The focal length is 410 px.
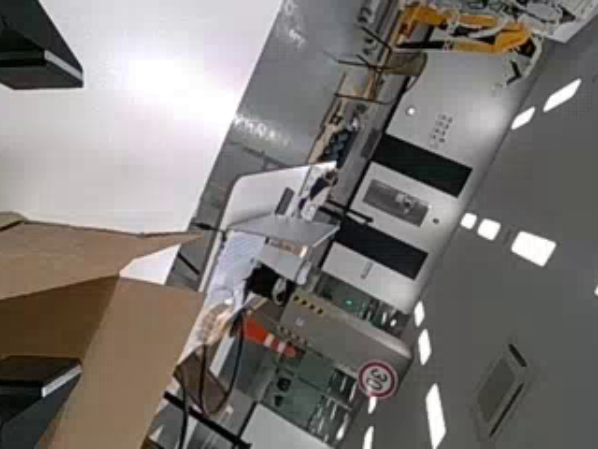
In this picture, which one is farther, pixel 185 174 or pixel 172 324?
pixel 185 174

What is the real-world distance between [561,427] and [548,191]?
338.3cm

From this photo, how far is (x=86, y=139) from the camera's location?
1.125 feet

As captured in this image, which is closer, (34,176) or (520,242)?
(34,176)

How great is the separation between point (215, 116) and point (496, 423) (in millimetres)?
4083

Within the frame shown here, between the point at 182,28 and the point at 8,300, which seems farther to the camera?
the point at 182,28

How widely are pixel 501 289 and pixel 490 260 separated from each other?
1.115 meters

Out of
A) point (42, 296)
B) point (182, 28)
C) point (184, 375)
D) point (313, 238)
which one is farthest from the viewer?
point (184, 375)

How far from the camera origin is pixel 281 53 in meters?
2.785

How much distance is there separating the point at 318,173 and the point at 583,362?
2.591 m

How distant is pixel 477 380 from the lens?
456.4 cm

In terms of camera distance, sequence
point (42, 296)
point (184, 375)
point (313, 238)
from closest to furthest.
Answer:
point (42, 296) → point (313, 238) → point (184, 375)

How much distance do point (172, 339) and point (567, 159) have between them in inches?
240.62

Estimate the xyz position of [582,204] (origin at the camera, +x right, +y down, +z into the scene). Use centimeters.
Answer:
(284.7, -19.9, 425.7)

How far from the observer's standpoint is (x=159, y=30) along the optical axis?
37.0 centimetres

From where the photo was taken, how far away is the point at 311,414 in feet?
39.258

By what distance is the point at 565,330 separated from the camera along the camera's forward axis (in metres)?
3.411

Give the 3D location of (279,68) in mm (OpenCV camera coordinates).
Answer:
(-146, -1115, 2873)

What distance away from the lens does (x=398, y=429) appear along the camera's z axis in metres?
6.446

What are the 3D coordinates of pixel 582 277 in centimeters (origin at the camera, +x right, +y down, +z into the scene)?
(239.3, 45.3, 358.1)

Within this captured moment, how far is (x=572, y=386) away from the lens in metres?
2.978

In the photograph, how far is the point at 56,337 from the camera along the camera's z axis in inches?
10.66

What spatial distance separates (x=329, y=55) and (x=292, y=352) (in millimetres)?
3451
